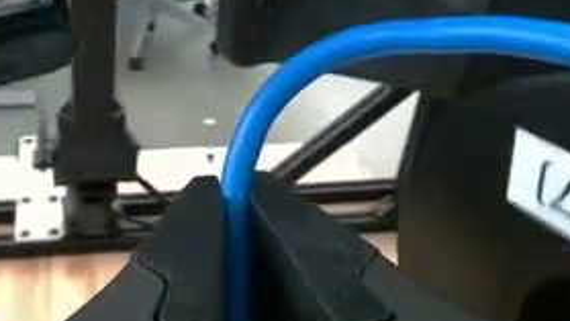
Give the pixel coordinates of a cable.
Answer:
(477, 37)

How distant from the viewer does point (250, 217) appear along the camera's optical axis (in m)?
0.092

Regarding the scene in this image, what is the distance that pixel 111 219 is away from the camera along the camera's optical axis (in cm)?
71.6

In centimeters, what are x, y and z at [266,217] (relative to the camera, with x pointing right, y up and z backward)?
(-0.3, -0.7, -8.9)

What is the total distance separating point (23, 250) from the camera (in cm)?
68.6

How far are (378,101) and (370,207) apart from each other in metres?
0.174

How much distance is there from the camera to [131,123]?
7.306 feet

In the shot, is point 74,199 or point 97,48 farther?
point 74,199

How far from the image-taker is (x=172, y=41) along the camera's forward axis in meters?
2.756

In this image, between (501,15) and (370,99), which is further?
(370,99)

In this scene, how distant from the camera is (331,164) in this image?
0.891 m

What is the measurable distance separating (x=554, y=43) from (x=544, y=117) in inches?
0.56

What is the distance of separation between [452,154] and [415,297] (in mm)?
50

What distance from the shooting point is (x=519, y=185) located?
0.105 m

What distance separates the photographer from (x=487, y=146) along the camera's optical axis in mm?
108

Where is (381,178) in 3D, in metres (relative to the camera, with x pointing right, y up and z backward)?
(0.116, -0.021, -0.872)

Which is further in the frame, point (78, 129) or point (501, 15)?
point (78, 129)

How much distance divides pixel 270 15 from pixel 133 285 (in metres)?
0.065
